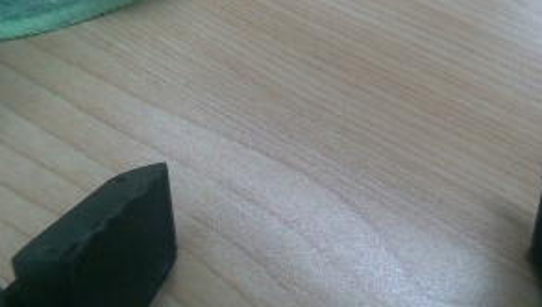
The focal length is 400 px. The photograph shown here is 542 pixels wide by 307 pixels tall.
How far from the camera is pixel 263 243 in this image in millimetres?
100

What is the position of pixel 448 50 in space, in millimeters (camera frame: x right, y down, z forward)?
(57, -33, 123)

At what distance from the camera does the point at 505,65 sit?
4.64 inches

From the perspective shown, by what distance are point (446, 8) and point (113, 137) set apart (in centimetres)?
11.4

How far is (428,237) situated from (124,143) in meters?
0.086

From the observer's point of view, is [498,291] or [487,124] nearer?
[498,291]

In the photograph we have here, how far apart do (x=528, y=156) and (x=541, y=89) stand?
25 millimetres

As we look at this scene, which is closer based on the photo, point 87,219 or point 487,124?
point 87,219

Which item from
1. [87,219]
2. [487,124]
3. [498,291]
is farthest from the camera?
[487,124]

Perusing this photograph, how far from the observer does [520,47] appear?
0.121m

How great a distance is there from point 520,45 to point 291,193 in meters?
0.089

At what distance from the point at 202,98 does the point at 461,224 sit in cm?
8.1

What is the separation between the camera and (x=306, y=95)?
0.120m

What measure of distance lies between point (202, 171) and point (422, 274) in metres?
0.063

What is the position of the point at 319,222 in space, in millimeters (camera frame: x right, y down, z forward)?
(12, 18, 101)

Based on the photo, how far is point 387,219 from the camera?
0.326ft

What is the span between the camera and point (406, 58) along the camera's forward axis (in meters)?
0.123

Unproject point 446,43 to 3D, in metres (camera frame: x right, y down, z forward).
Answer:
(0.057, -0.036, 0.124)

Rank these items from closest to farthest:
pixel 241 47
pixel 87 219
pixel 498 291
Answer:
pixel 87 219
pixel 498 291
pixel 241 47

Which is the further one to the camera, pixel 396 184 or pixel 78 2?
pixel 78 2

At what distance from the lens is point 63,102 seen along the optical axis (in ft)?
0.419

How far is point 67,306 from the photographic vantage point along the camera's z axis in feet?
0.196

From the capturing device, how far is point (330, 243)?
0.098 metres
